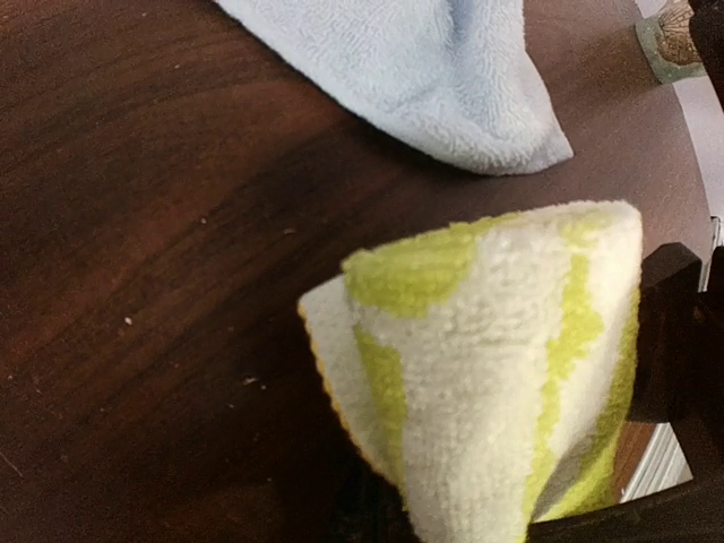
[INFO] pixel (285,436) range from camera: 86 millimetres.
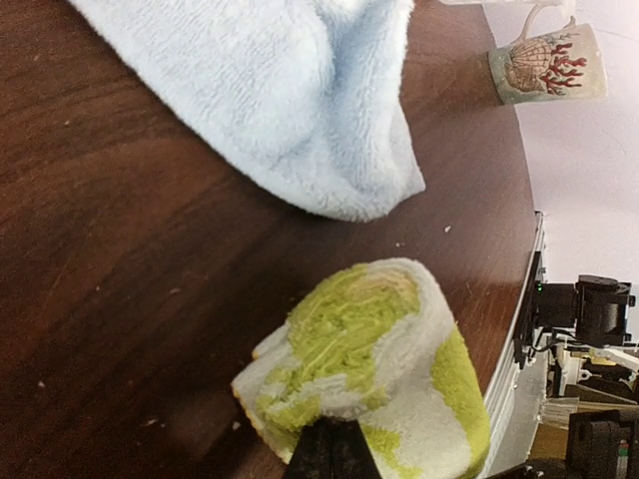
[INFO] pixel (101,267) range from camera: 66 millimetres.
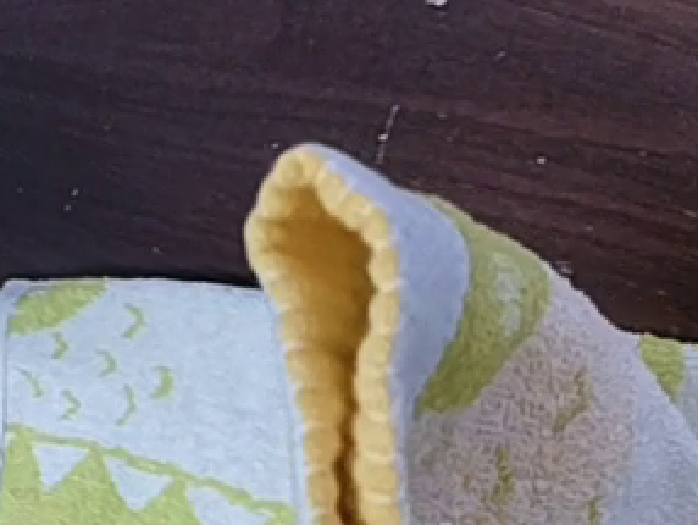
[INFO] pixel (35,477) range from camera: 251 millimetres.
